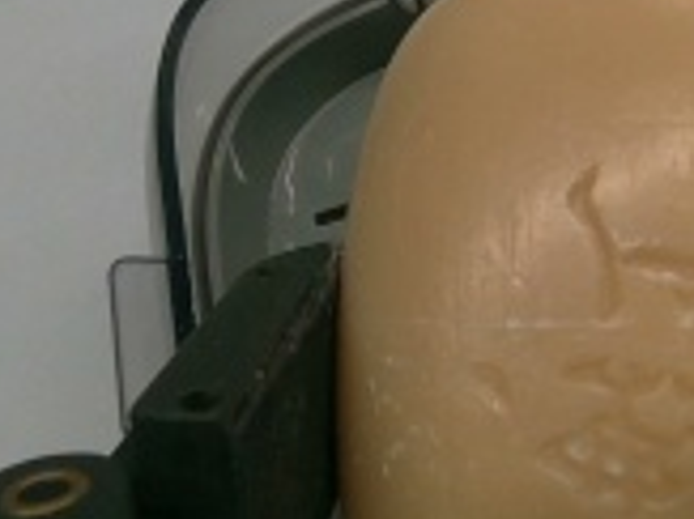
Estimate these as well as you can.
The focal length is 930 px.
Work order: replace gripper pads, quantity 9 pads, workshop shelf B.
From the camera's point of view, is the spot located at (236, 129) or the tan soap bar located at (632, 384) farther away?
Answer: spot located at (236, 129)
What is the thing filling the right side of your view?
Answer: It's a smooth, rounded tan object with marks pressed into its surface, which looks like a bar of soap.
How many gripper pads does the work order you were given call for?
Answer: 9 pads
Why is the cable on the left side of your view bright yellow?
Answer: It isn't yellow; it's dark.
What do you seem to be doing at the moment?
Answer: I seem to be handling a smooth tan object with my gripper, or moving in close to it.
